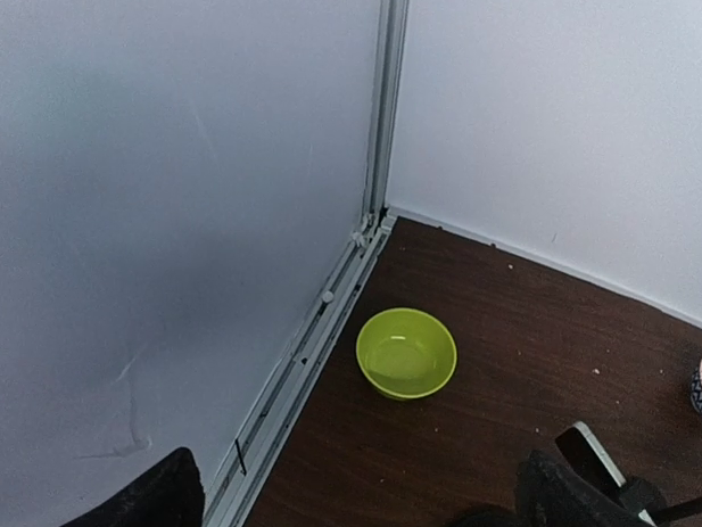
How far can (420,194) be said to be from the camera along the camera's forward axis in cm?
63.7

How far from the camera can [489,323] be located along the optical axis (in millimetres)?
502

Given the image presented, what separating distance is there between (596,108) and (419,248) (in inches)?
13.48

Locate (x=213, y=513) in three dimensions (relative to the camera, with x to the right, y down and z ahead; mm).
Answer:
(-146, 261, 325)

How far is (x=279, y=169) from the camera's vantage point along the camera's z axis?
0.34 meters

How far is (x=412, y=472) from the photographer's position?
0.37 meters

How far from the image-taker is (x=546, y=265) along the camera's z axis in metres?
0.58

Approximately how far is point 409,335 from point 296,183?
0.736 feet

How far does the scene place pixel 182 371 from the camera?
278mm

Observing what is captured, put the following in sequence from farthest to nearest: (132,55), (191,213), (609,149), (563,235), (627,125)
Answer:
(563,235), (609,149), (627,125), (191,213), (132,55)

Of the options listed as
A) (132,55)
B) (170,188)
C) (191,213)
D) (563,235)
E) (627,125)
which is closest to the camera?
(132,55)

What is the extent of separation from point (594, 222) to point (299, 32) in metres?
0.51

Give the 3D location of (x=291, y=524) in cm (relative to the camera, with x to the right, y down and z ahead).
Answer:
(-6.1, 26.3, 32.3)

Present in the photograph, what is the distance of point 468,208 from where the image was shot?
0.62 m

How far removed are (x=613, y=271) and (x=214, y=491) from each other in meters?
0.69

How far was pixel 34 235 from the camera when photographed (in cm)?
13.0

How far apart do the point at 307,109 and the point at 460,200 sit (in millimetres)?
350

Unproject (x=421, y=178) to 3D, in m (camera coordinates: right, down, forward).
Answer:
(0.116, -0.141, 0.614)

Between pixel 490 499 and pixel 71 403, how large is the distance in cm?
40.0

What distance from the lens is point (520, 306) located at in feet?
1.72

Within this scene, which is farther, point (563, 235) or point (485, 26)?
point (563, 235)

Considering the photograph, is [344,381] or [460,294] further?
[460,294]

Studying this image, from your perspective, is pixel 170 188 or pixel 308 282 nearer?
pixel 170 188
